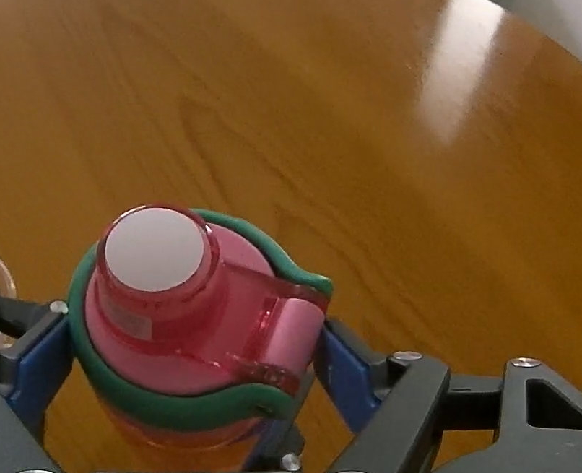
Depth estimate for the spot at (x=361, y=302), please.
357 mm
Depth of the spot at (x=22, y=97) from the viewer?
428 mm
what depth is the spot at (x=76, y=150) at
398 mm
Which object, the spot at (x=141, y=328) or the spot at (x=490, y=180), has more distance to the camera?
The spot at (x=490, y=180)
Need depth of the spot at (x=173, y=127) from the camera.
425 mm
